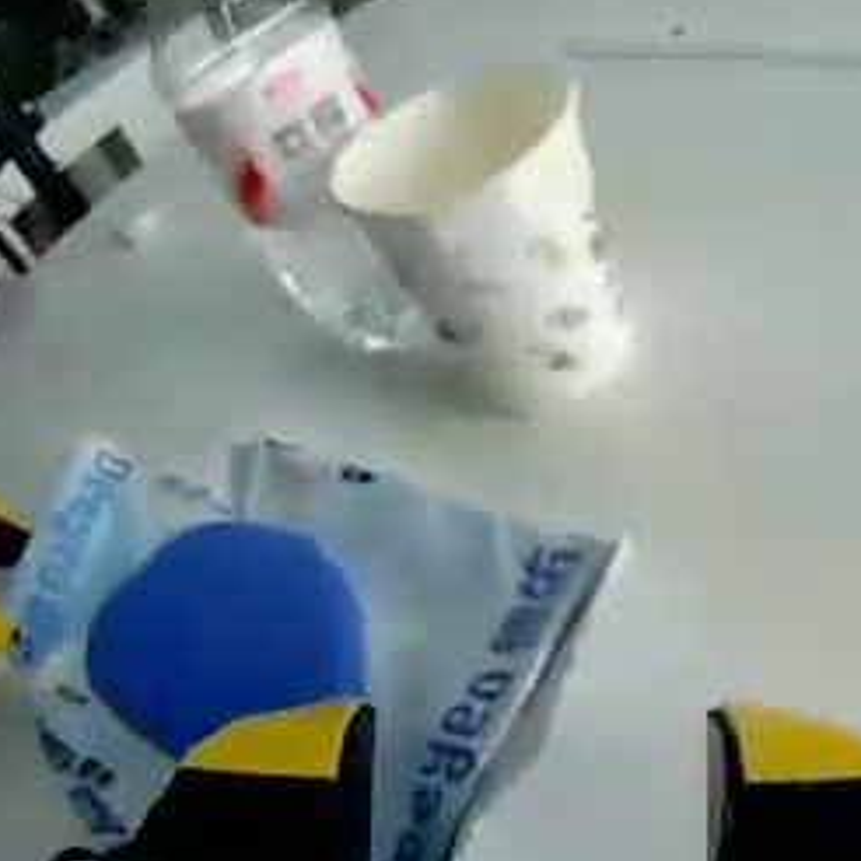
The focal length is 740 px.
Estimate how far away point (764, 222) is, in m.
0.237
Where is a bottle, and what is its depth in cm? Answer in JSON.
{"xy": [253, 64], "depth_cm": 18.5}
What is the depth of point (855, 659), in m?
0.133
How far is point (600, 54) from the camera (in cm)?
38.9
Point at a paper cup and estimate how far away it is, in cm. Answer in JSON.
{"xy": [519, 229], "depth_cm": 16.2}
